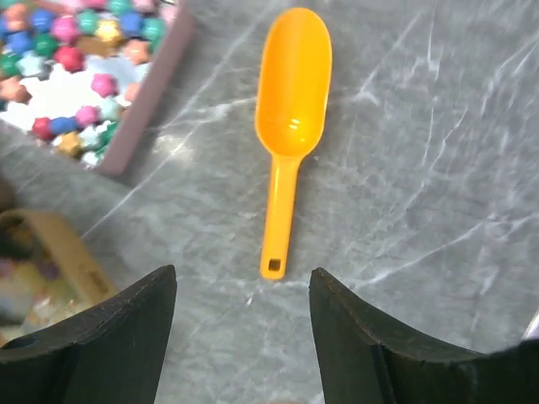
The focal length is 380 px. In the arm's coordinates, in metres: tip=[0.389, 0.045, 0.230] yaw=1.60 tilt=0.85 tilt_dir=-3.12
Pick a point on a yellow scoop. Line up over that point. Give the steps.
Yellow scoop: pixel (297, 60)
Where the gripper would land: (251, 242)
Offset right in the image ≈ 0.040 m
Offset up in the image ≈ 0.156 m
Image right, in the arm's axes = (cos(yaw), sin(yaw)) = (cos(1.60), sin(1.60)) = (-0.029, 1.000)
Image up, in the arm's axes = (-sin(yaw), cos(yaw)) = (-1.000, -0.029)
Move = offset right × image right + offset up × image up = 0.040 × (-0.029, 1.000) + 0.156 × (-1.000, -0.029) = (-0.157, 0.035) m
Goal = tip + move = (0.389, 0.045) + (-0.157, 0.035) = (0.232, 0.080) m
Length of the move = √((-0.157)² + 0.035²) = 0.161 m
Lined up before the move (within 0.02 m)? 0.161 ≥ 0.02, so no
